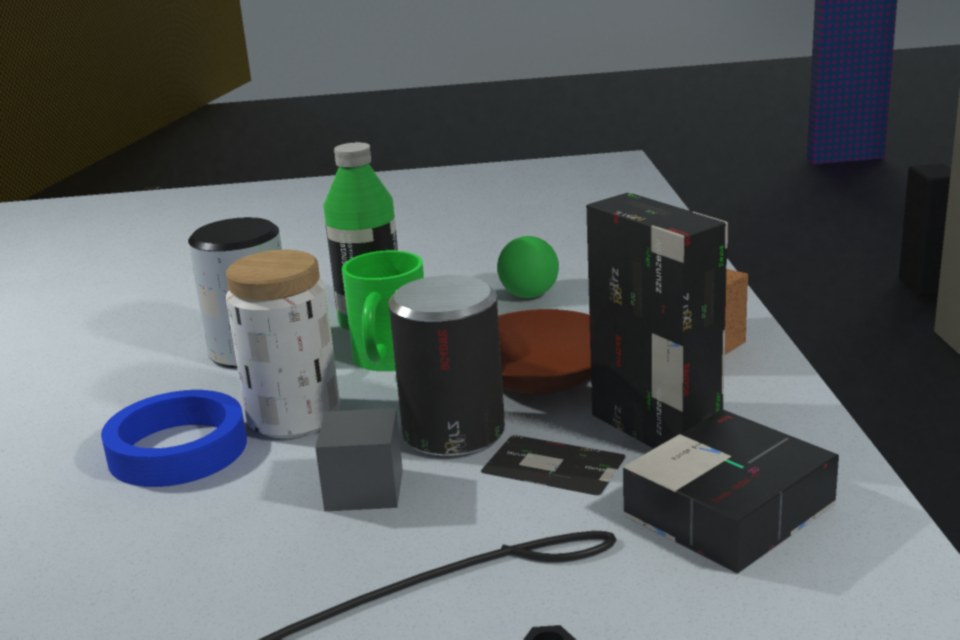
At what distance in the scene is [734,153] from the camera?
12.678 feet

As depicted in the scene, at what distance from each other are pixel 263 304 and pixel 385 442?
0.466 ft

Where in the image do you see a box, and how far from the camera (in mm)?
(730, 488), 658 mm

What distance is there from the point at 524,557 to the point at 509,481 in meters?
0.088

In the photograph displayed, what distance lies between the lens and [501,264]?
101.7 centimetres

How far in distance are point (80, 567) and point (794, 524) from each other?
0.433 m

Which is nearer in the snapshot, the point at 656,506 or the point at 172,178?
the point at 656,506

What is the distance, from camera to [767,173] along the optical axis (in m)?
3.628

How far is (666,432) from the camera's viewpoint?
758mm

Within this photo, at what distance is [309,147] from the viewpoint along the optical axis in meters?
4.316

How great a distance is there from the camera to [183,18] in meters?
4.934

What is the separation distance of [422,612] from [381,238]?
0.411 metres

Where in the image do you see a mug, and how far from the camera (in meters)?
(375, 303), 0.871 meters

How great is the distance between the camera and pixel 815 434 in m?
0.780

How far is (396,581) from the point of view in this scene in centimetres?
65.7

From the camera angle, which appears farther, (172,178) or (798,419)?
(172,178)

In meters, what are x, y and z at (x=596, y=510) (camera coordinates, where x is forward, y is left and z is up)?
(0.712, -0.073, -0.120)

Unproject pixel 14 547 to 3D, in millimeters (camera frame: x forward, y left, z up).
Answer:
(716, 295, -144)

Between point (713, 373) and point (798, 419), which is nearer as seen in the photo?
point (713, 373)
